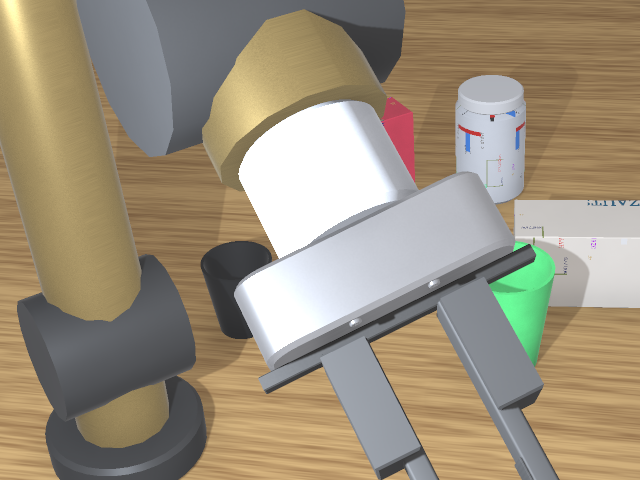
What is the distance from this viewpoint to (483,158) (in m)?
1.26

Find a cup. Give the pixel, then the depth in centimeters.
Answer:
(231, 267), 114.0 centimeters

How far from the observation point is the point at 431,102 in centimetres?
151.1

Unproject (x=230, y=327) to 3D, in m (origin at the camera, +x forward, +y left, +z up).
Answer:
(1.119, 0.086, -0.084)

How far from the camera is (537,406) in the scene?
40.09 inches

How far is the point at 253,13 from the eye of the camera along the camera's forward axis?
1.528ft

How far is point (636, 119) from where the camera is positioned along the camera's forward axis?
1.44 meters

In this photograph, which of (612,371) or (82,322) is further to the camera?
(612,371)

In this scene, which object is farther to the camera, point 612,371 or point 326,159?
point 612,371

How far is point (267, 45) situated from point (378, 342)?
66.9 cm

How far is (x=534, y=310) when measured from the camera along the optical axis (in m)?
1.00

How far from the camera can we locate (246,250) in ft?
3.72

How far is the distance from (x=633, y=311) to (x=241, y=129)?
2.437 ft

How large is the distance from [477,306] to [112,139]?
3.607ft

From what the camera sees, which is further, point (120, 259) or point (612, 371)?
point (612, 371)

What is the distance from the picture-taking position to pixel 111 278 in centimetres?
88.8

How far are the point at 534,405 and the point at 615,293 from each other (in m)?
0.17

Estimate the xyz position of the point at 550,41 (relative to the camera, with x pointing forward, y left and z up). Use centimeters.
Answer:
(164.1, -32.3, 27.8)
